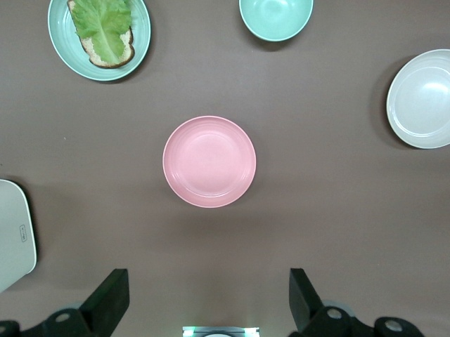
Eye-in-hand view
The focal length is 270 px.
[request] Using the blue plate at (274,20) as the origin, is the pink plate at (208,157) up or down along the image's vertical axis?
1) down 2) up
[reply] 1
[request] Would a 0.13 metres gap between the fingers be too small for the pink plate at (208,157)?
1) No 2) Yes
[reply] 2
